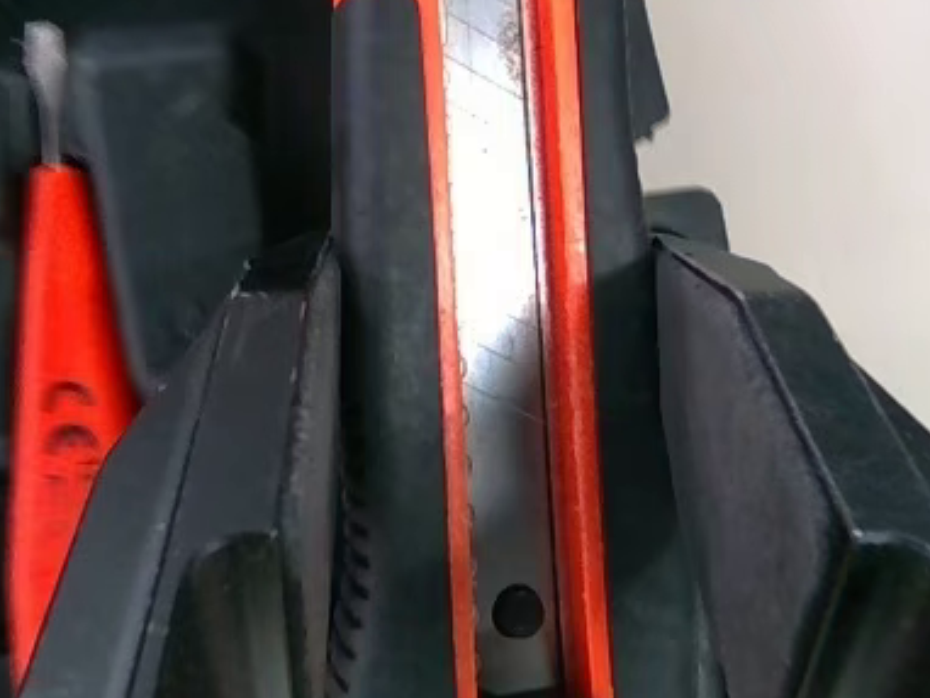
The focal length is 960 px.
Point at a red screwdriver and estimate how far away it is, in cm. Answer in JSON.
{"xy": [74, 404], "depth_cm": 10.9}
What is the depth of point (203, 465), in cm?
6.0
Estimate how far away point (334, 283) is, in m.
0.09
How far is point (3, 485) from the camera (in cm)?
11.2
